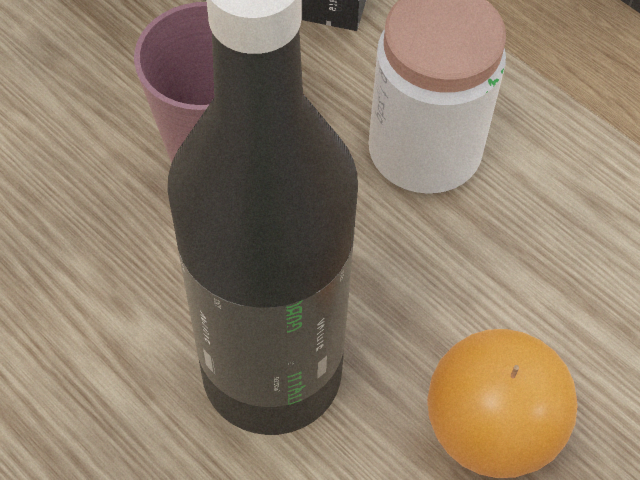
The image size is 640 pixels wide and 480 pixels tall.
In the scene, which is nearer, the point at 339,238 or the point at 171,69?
the point at 339,238

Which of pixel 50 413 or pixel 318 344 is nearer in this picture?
pixel 318 344

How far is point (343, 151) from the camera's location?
44.2 centimetres

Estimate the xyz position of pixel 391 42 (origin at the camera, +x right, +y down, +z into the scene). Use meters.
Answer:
(0.037, -0.102, 0.582)

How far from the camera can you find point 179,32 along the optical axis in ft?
2.028

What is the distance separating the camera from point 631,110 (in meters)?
1.659

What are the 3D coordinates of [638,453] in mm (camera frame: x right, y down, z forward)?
(167, 112, 591)

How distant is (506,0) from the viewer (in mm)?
1761

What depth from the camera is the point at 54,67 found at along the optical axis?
711 millimetres

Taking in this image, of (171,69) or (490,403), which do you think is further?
(171,69)

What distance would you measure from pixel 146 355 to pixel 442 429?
0.555 feet

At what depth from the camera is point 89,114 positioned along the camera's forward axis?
69.3 centimetres

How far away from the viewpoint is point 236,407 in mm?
569

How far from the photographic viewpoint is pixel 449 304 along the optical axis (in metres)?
0.632

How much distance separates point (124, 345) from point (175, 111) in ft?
0.436

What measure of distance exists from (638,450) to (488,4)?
0.247 m

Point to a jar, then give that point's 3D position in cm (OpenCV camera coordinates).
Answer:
[435,91], at (6.0, -7.7, 58.2)

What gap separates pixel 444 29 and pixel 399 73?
3.3cm
